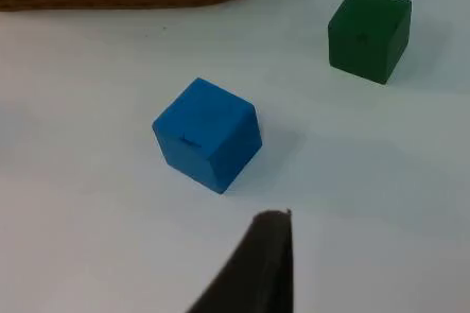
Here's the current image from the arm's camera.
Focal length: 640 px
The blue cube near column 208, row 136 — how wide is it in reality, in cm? Roughly 6.5 centimetres
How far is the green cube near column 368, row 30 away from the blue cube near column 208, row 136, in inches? Roughly 5.5 inches
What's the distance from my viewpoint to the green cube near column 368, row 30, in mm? Roughly 467 millimetres
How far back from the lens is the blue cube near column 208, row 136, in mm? Roughly 416 millimetres
